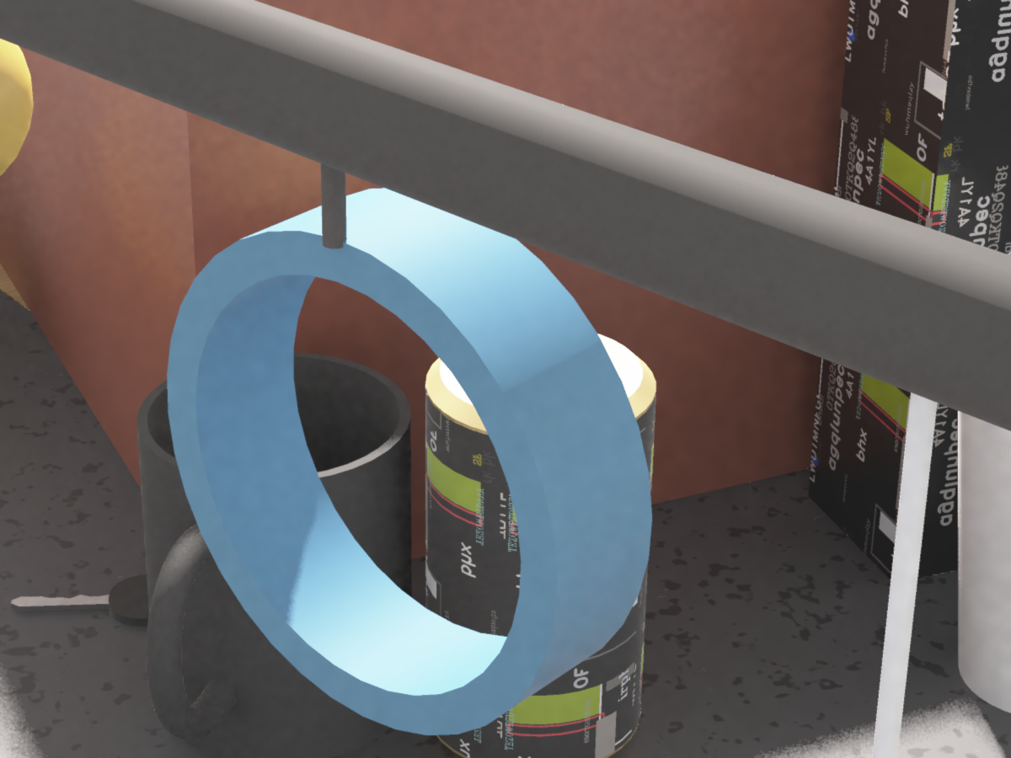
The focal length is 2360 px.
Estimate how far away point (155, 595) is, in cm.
65.3
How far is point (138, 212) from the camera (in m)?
0.780
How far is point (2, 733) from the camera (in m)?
0.722
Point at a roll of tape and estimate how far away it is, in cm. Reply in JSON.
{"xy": [522, 405], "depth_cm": 36.4}
